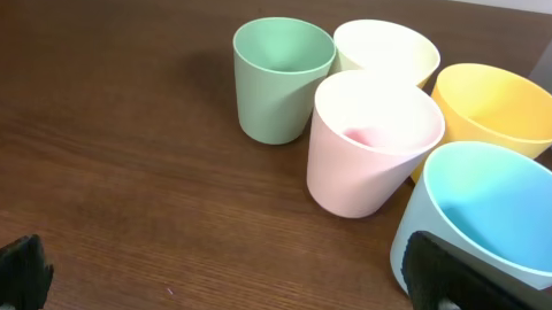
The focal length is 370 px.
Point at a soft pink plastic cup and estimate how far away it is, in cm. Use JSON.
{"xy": [378, 125], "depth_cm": 27.0}
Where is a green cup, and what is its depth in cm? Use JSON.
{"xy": [283, 47], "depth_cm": 31.2}
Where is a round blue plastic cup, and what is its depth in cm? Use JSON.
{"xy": [493, 202], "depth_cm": 22.0}
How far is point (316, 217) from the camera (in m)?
0.27
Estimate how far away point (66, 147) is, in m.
0.30
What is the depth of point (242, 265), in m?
0.24
